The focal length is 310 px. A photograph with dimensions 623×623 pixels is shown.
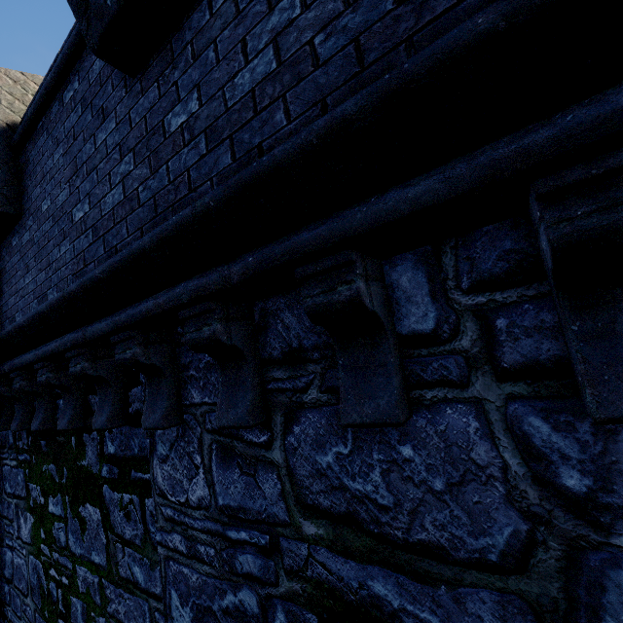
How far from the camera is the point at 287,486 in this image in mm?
2057

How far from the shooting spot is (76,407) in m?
3.73

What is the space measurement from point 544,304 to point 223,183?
5.31 ft

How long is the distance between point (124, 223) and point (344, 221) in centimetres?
183

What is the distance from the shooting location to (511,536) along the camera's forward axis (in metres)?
1.36

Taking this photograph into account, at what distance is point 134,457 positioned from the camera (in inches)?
124

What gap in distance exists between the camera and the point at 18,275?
3.77m

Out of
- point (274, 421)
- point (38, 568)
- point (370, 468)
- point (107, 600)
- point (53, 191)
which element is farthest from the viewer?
point (38, 568)

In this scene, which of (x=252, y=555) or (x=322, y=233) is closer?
(x=322, y=233)

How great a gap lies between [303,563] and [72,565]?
13.0 feet

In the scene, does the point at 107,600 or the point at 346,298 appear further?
the point at 107,600

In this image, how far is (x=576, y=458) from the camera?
124 centimetres

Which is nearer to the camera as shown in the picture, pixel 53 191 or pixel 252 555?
pixel 252 555

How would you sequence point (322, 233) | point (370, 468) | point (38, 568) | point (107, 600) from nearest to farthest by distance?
point (322, 233) < point (370, 468) < point (107, 600) < point (38, 568)

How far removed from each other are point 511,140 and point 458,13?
1.54 ft

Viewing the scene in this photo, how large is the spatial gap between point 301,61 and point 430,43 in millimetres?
593

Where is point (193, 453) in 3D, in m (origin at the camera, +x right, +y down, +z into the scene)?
(-1.00, 1.19, 2.62)

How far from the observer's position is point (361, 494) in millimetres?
1761

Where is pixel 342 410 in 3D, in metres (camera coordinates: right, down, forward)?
(0.16, 0.51, 1.61)

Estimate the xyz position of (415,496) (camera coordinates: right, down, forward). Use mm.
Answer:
(531, 949, 1595)

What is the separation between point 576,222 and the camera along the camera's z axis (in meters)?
0.97

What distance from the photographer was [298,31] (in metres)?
1.42

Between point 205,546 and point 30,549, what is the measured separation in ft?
15.3
